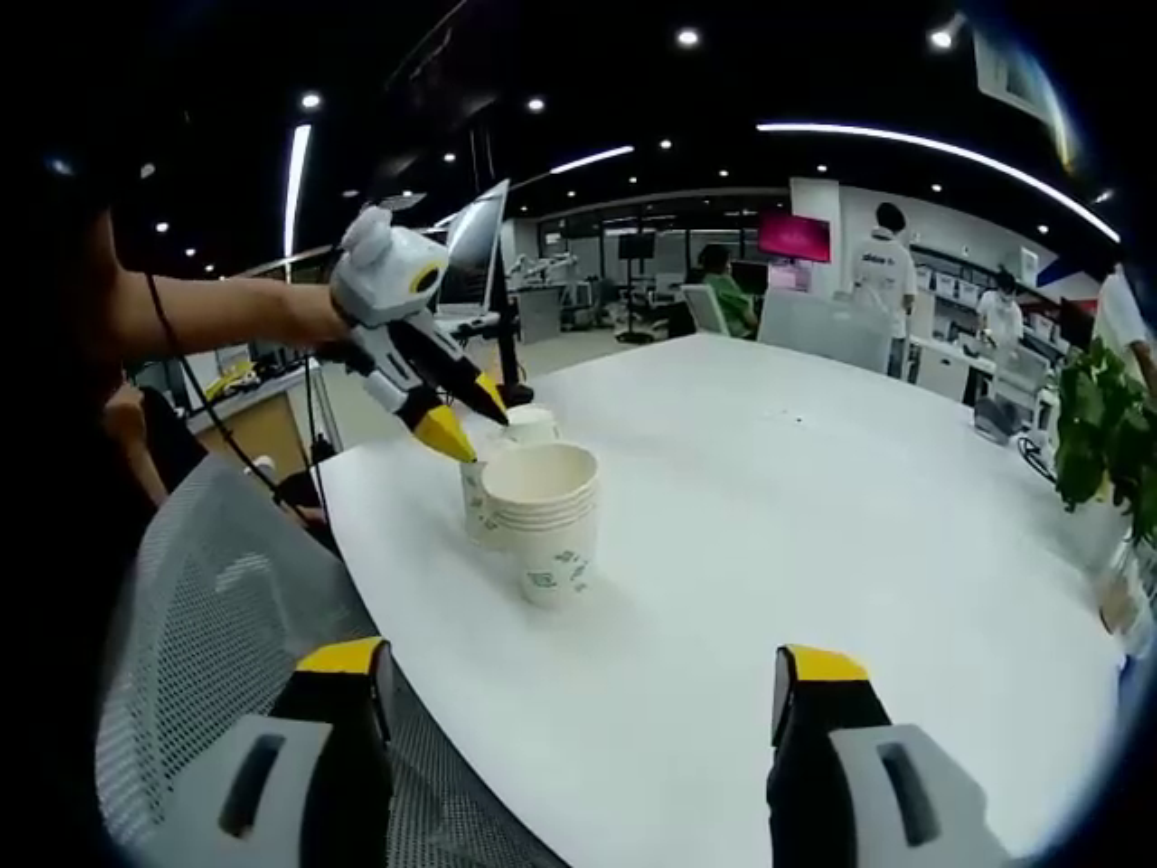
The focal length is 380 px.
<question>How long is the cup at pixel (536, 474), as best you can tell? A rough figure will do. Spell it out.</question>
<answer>one hundred fourteen millimetres</answer>
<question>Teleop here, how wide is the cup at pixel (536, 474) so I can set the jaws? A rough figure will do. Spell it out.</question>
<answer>sixty-two millimetres</answer>
